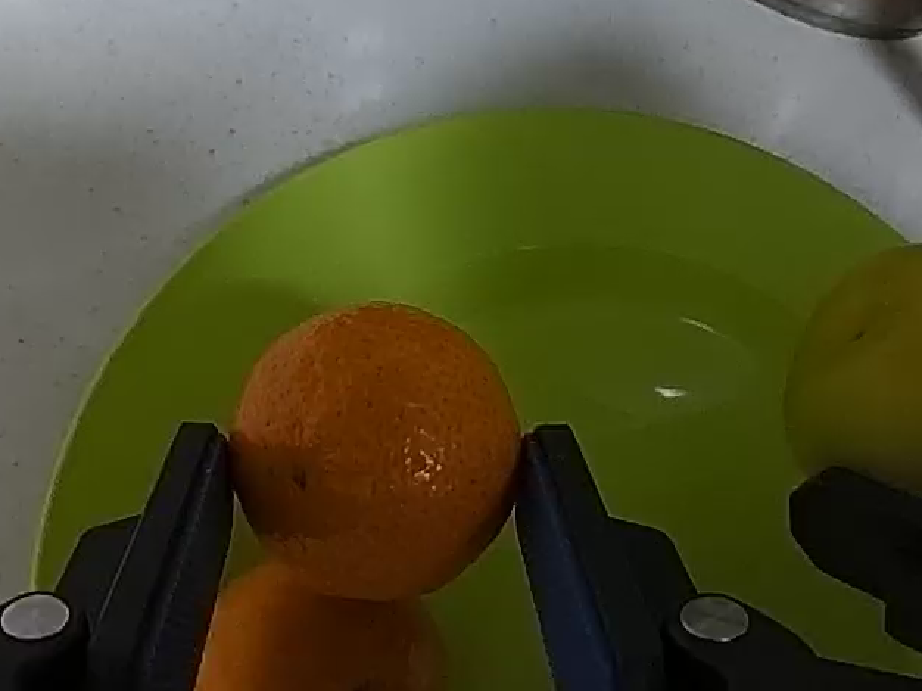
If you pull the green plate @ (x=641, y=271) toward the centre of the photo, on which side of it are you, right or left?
left
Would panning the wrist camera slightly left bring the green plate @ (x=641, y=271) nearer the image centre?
no
